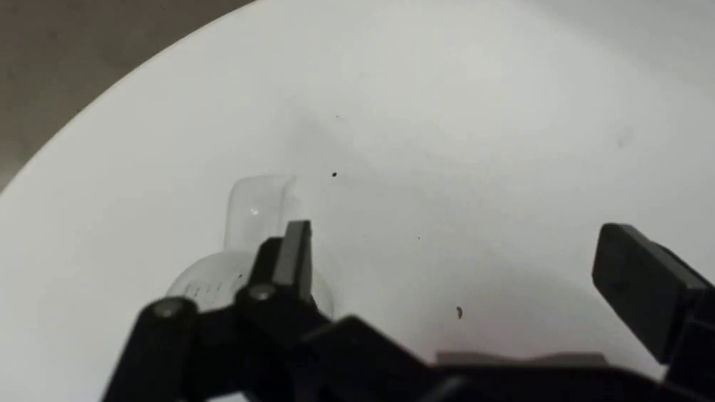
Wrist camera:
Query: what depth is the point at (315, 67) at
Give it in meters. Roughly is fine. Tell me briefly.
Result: In camera coordinates, the point at (315, 67) has a depth of 0.33 m.
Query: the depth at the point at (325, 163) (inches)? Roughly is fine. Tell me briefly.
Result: Relative to the camera, the point at (325, 163) sits at a depth of 13 in.
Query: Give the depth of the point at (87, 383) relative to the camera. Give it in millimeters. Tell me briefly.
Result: The point at (87, 383) has a depth from the camera of 345 mm.
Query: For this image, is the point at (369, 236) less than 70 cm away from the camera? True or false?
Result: true
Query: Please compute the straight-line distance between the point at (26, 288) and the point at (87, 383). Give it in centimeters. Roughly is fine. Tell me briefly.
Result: A string stretched from the point at (26, 288) to the point at (87, 383) would measure 8 cm.
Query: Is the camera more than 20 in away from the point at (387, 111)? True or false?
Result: false
